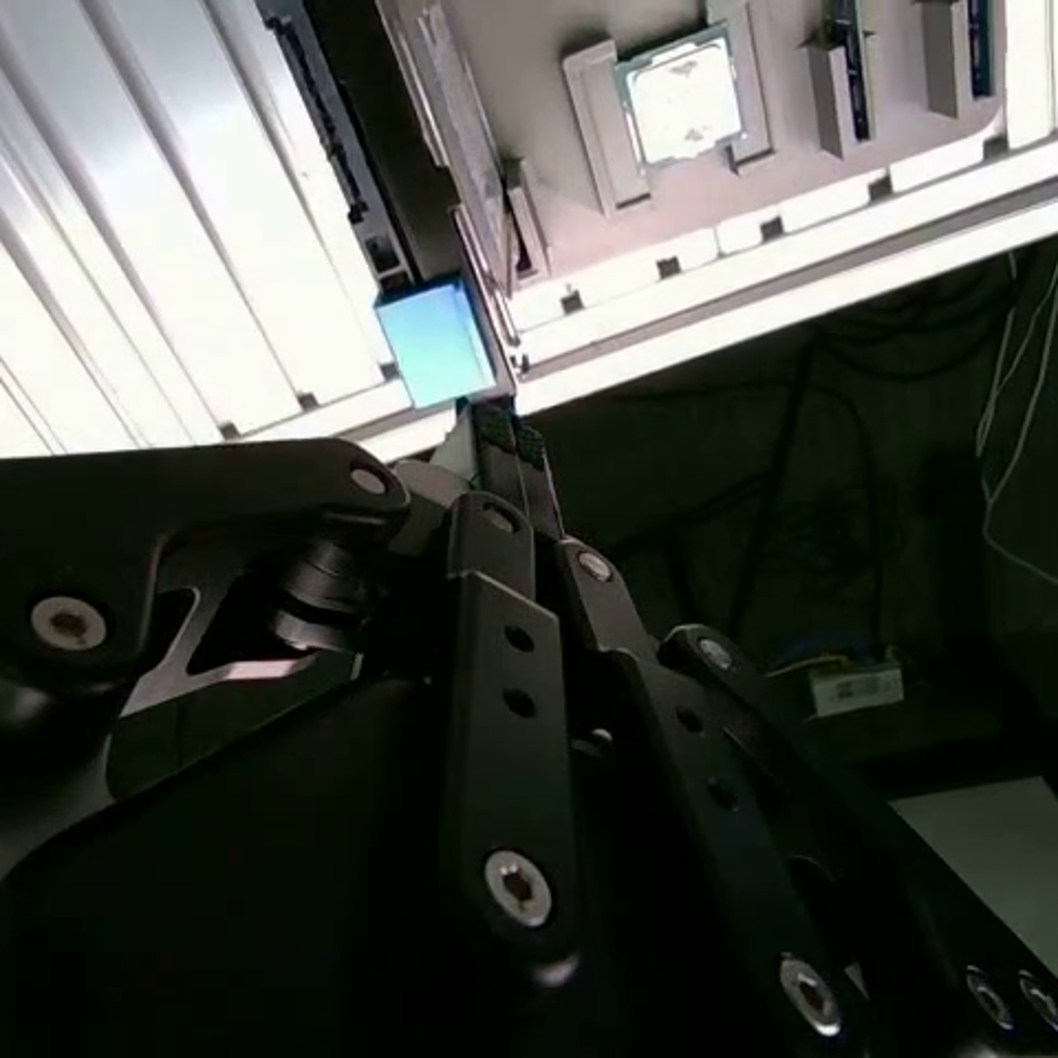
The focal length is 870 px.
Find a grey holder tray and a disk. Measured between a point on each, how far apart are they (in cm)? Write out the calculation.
Grey holder tray: pixel (792, 186), depth ≈ 31.4 cm
Disk: pixel (435, 344), depth ≈ 19.5 cm
Offset in the image plane ≈ 15.4 cm
Depth offset = 31.4 − 19.5 = 11.9 cm
Straight-line distance = √(offset in the image plane² + depth offset²) = √(15.4² + 11.9²) = 19.5 cm
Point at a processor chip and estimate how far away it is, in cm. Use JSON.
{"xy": [686, 100], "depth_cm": 29.0}
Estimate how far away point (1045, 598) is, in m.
1.432
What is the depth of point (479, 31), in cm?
29.2
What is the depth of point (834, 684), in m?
1.534
